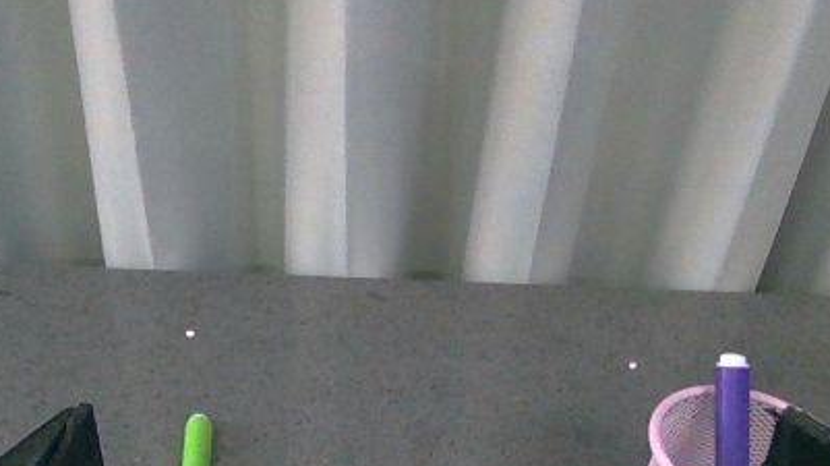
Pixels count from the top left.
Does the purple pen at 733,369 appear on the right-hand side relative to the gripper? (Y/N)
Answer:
Y.
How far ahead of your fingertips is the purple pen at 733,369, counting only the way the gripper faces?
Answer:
0.230 m.
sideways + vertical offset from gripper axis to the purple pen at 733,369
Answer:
Right: 0.170 m; down: 0.162 m.
